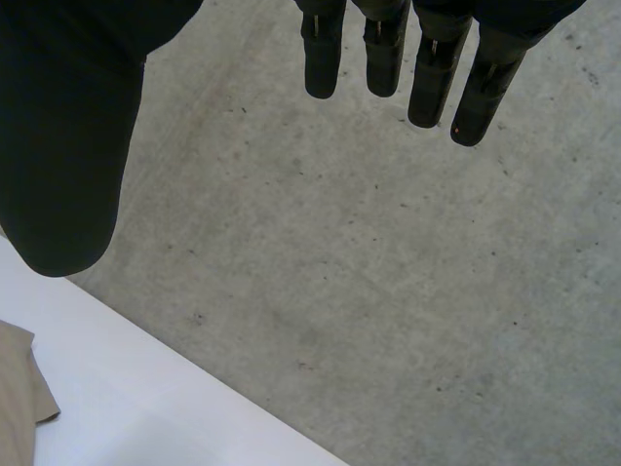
### So how far away from us is the point at column 562, row 103 in this picture?
0.646 m.

### Let me know the depth of the point at column 267, row 128.
0.663 m.

### Guess how far the point at column 290, row 26 is from the lens.
0.649 m.

### How long would a straight line from the point at column 134, row 243 to the point at column 555, row 77 be?
0.779 m.

### The point at column 234, row 151 is how far from the point at column 602, row 302?
0.700 m.

### depth of the point at column 234, row 151
0.666 m.

### How far into the scene is the point at column 134, row 243, counting from the camera?
0.678 m.

### Estimate the distance from the camera to the point at column 602, row 302.
0.676 m.

